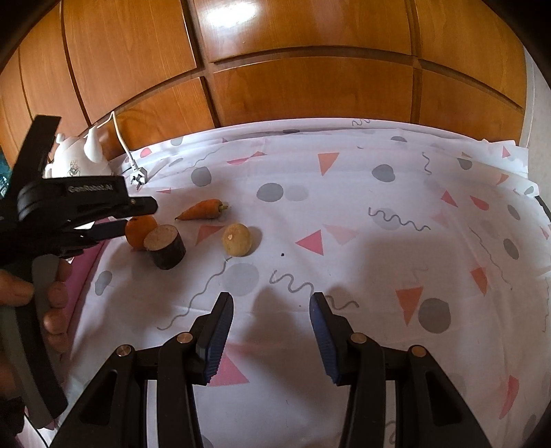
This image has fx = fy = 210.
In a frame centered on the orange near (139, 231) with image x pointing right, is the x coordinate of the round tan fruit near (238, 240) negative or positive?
positive
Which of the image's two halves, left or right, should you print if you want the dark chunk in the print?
left
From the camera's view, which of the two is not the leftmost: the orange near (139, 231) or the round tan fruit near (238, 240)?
the round tan fruit
